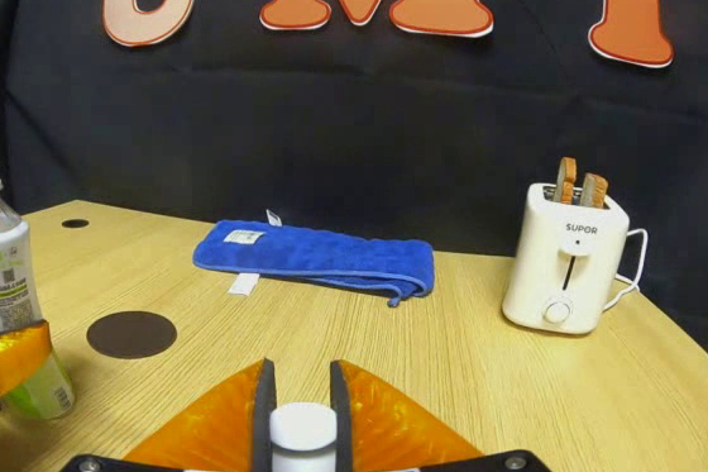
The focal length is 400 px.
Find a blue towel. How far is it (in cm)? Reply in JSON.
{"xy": [319, 256], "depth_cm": 52.6}
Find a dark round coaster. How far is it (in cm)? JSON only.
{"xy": [127, 335], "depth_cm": 34.8}
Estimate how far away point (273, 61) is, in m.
0.590
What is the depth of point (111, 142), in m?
0.746
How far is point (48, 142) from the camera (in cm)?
82.4
